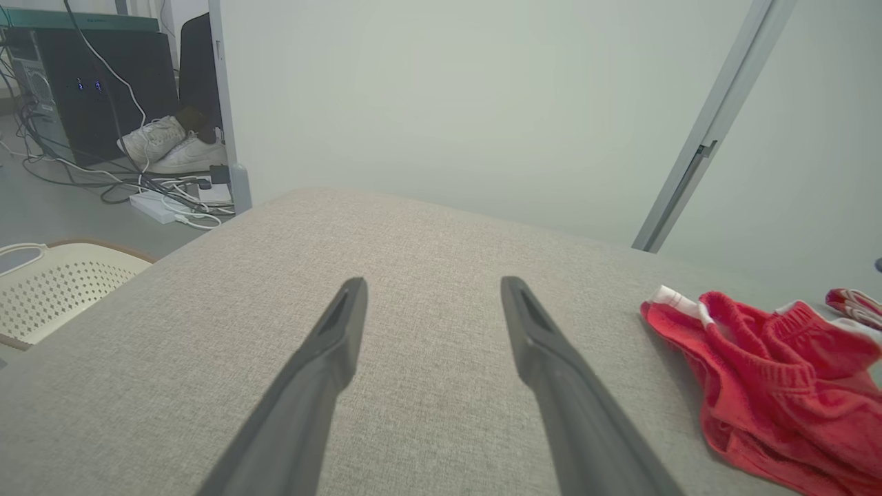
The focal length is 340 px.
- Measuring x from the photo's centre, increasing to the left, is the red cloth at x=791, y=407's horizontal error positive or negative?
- Negative.
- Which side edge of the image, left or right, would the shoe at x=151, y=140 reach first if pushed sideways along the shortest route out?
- Left.
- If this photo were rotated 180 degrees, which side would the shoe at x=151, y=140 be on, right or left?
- Right.
